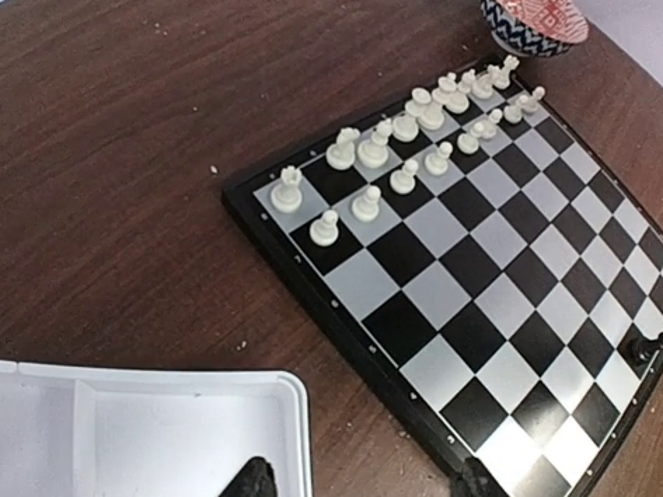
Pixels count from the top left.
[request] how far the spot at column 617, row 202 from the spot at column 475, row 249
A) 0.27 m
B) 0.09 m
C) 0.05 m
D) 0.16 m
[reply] D) 0.16 m
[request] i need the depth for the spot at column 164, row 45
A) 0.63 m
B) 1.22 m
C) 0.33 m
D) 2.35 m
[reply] C) 0.33 m
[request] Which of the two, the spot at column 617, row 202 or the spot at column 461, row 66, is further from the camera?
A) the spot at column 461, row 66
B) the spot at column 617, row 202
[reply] A) the spot at column 461, row 66
